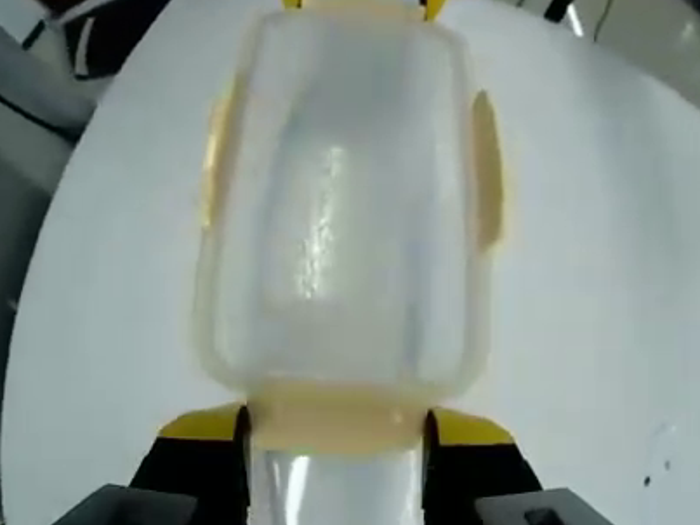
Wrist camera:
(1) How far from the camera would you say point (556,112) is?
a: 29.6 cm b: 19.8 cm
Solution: a
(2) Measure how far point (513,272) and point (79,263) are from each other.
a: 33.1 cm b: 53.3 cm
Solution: a
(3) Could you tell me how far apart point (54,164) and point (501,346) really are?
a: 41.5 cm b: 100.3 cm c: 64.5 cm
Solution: a
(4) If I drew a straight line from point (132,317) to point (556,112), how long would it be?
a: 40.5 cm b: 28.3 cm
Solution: a
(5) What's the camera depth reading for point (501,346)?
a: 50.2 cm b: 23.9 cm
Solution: b
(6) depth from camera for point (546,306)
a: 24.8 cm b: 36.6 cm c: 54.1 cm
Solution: a
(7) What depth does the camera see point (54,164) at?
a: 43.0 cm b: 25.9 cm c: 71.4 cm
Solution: b
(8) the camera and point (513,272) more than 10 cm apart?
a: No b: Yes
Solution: b
